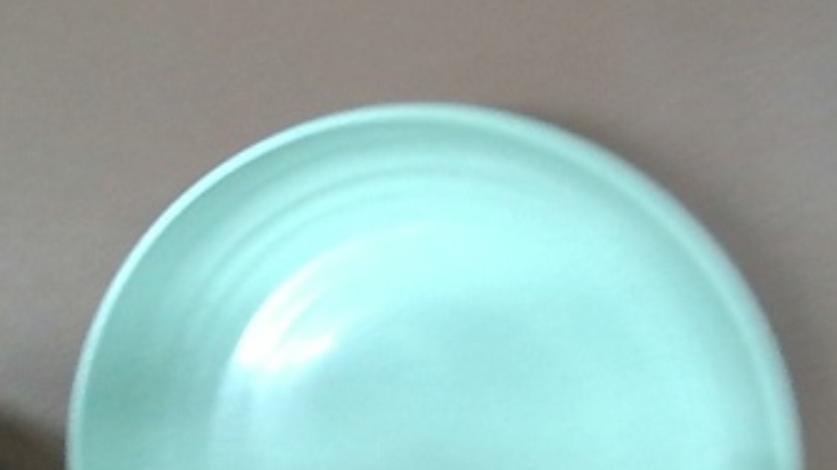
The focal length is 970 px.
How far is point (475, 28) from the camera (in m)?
0.269
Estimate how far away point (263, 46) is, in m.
0.277
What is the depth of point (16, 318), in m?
0.297
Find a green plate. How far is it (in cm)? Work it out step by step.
Pixel: (425, 361)
Opposite edges: (70, 445), (795, 426)
Span in the image = √((795 − 70)² + (445 − 426)²) = 725 px
Actual span ≈ 19.6 cm
Distance from the camera = focal length × actual span / span in the image = 970 × 19.6 / 725 = 26.2 cm
